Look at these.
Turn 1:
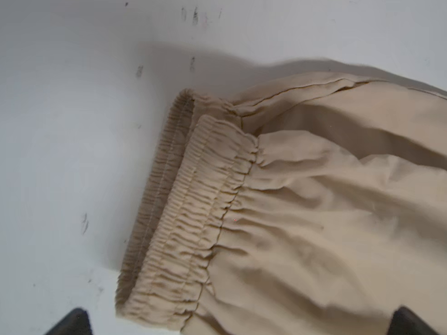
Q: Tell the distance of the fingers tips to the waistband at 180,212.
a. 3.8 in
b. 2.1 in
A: a
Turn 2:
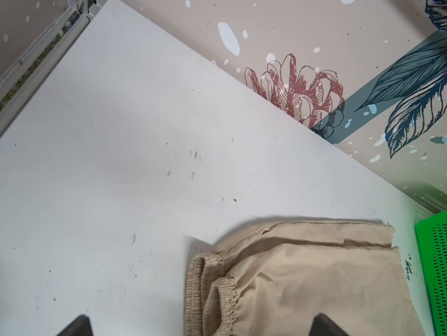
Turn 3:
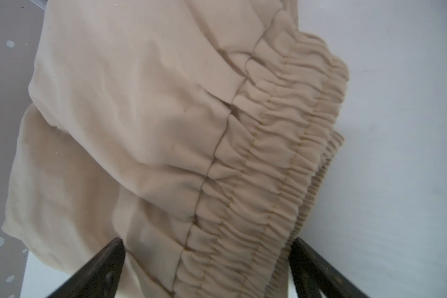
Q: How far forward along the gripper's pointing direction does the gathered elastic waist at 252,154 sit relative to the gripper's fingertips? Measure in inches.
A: 0.3 in.
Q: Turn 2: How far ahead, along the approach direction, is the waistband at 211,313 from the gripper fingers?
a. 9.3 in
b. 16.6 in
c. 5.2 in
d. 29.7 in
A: c
